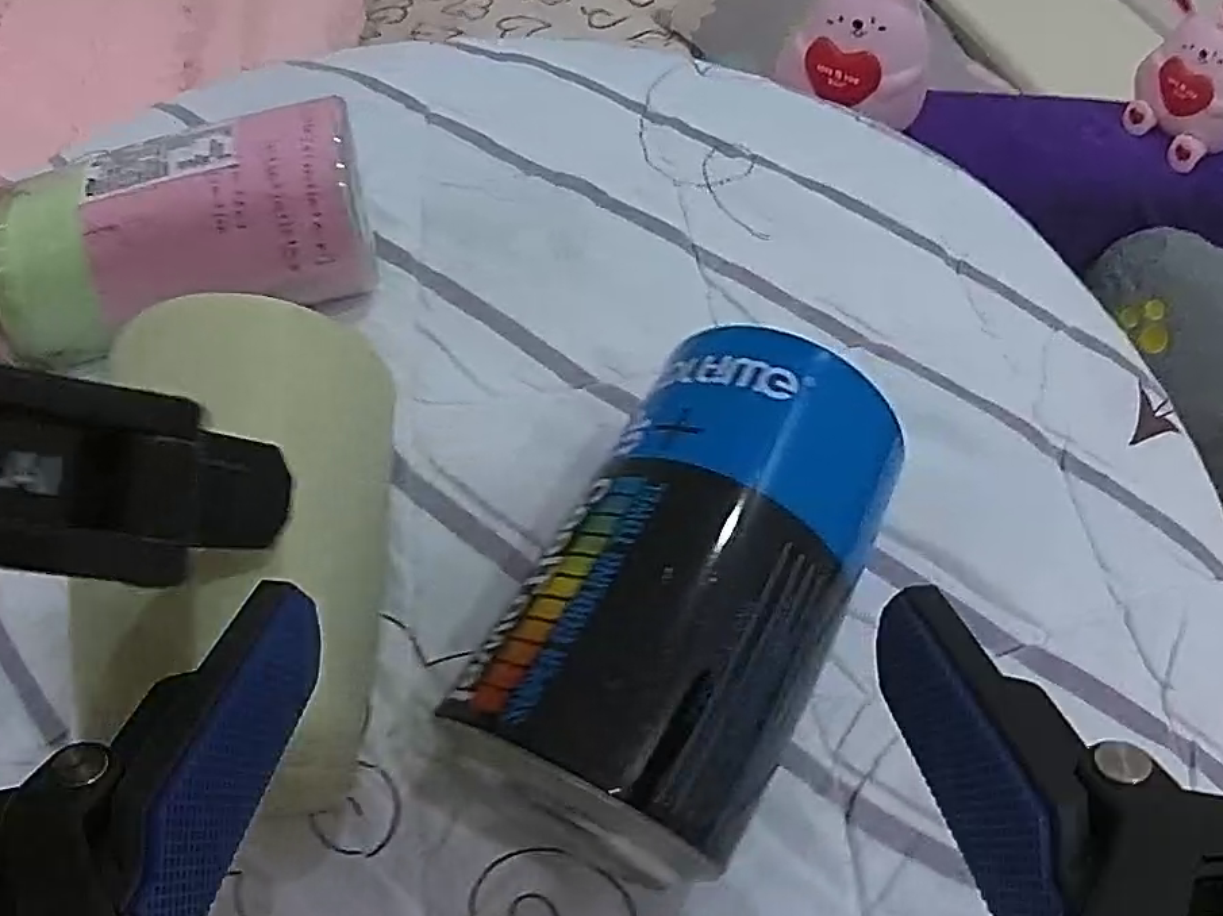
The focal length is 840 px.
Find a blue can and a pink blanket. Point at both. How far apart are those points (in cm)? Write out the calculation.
Blue can: at (642, 680), depth ≈ 13.3 cm
Pink blanket: at (49, 39), depth ≈ 81.0 cm
Gap across the image ≈ 82.6 cm
Depth gap = 81.0 − 13.3 = 67.7 cm
Distance = √(gap across the image² + depth gap²) = √(82.6² + 67.7²) = 106.8 cm
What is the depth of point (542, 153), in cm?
32.7
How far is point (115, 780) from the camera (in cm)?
6.7
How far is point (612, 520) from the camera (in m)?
0.157
